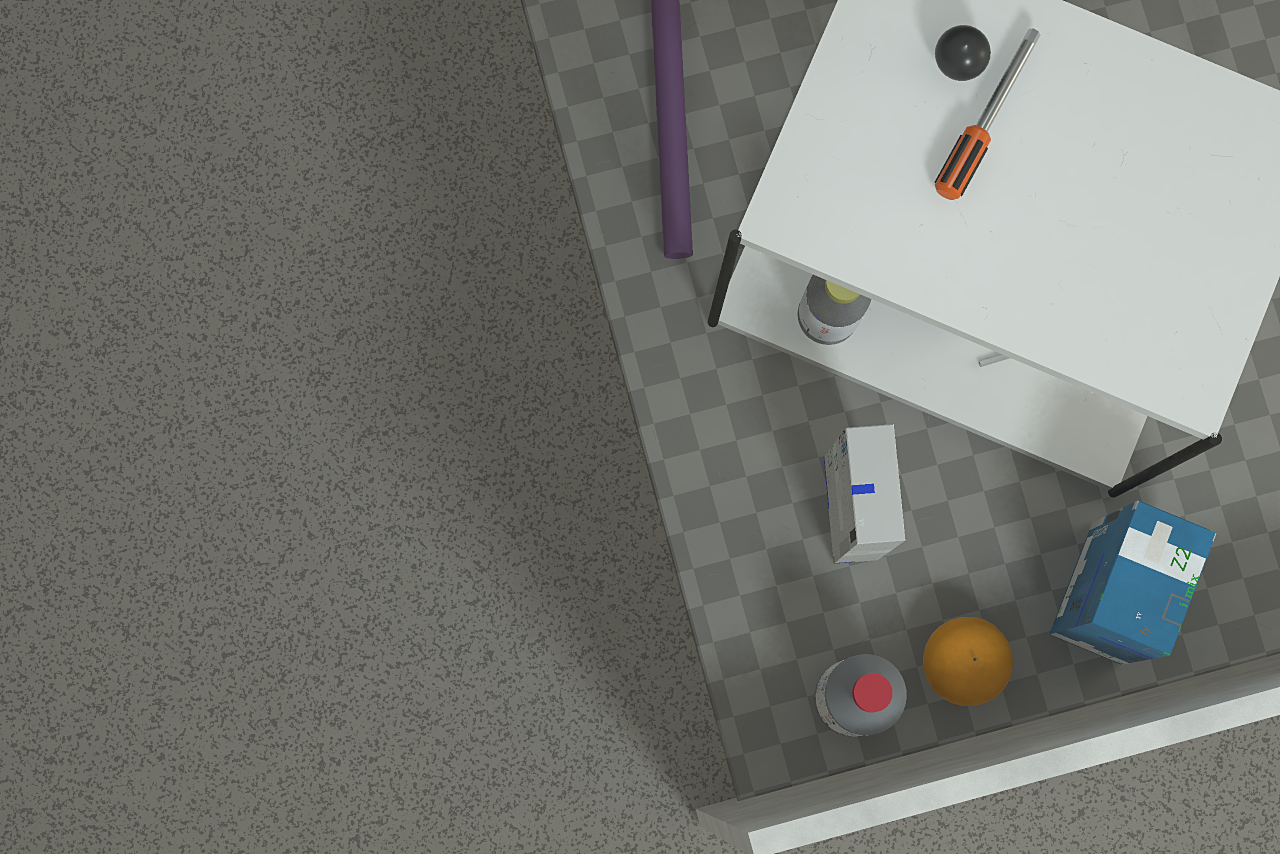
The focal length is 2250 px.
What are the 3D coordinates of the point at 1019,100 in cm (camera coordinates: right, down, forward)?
(27.6, -23.7, 163.4)

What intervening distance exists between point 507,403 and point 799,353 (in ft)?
2.587

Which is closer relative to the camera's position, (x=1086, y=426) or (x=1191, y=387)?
(x=1191, y=387)

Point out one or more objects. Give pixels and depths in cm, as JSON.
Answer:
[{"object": "screwdriver", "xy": [978, 133], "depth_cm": 160.8}, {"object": "box", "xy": [1133, 584], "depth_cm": 173.9}]

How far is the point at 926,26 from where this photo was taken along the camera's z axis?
5.382 feet

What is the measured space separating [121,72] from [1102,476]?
53.82 inches

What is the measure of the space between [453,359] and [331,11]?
45.1 centimetres

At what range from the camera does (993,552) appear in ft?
6.253

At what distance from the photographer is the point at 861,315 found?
182.2 cm

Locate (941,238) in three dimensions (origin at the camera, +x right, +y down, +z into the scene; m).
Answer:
(0.217, -0.135, 1.617)

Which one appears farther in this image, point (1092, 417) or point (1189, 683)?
point (1189, 683)

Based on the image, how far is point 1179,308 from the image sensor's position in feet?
5.292

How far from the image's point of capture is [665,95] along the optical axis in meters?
1.934

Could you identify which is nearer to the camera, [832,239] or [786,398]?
[832,239]

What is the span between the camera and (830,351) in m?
1.912

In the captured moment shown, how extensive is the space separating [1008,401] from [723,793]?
2.735ft

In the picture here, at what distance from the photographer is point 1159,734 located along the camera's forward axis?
1.707 meters

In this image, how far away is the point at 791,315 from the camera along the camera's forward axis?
1.916m
